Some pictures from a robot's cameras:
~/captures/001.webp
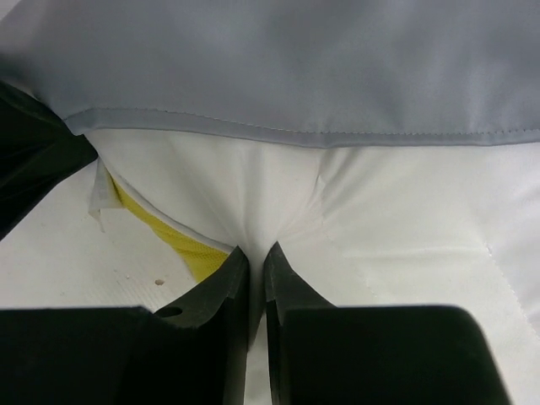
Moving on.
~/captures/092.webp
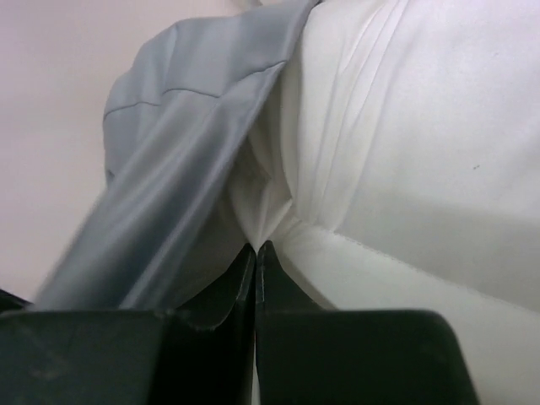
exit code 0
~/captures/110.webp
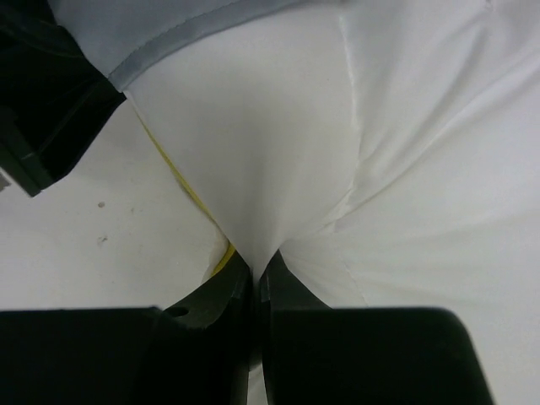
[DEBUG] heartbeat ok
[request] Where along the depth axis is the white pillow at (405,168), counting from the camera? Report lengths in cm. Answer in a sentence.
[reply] That's 21.6 centimetres.
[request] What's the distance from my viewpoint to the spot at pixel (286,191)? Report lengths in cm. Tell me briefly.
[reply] Looks like 21.9 centimetres.
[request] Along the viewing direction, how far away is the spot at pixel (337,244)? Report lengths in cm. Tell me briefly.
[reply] About 23.0 centimetres.
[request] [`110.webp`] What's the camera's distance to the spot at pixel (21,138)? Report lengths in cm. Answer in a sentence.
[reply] The spot at pixel (21,138) sits about 10.8 centimetres away.
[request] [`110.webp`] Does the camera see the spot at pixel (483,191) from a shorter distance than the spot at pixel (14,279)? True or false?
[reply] True.
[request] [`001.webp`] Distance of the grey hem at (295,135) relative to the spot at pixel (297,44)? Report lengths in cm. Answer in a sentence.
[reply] I get 4.9 centimetres.
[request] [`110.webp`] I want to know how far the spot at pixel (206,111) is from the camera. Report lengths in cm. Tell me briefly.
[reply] Looks like 21.9 centimetres.
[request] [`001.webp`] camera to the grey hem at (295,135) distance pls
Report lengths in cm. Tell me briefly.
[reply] Roughly 18.0 centimetres from the viewpoint.
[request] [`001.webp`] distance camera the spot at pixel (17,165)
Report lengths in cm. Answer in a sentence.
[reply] The camera is 11.9 centimetres from the spot at pixel (17,165).
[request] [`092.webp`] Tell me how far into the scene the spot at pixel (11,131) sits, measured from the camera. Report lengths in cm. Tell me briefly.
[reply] About 62.5 centimetres.
